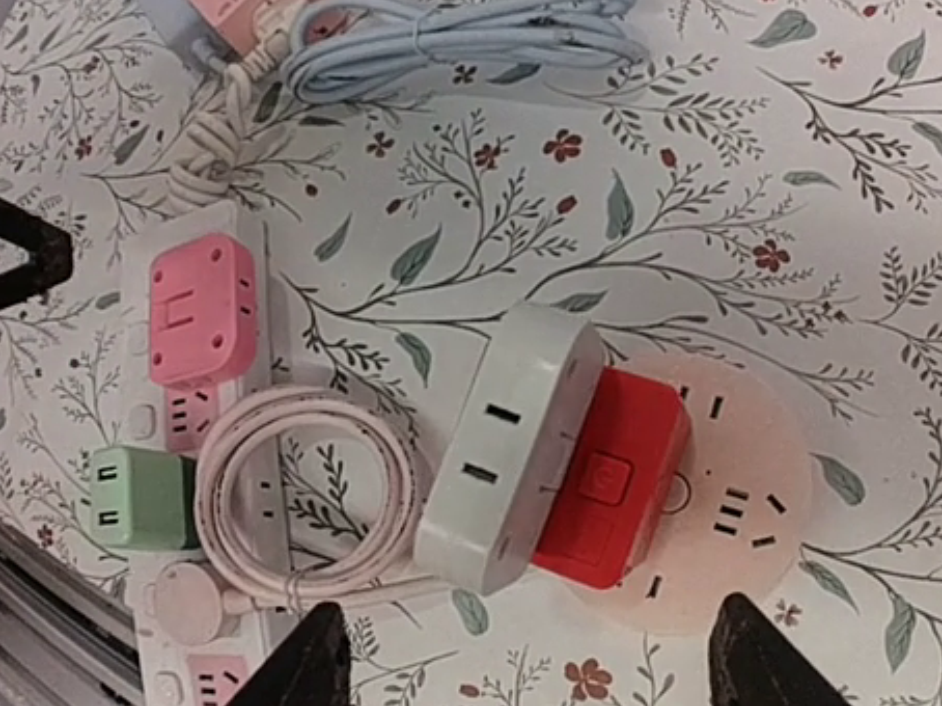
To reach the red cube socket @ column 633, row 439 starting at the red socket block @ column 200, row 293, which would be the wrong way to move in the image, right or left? left
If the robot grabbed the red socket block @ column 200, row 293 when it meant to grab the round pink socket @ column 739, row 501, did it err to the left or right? left
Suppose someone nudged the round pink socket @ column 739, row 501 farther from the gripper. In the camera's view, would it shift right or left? right
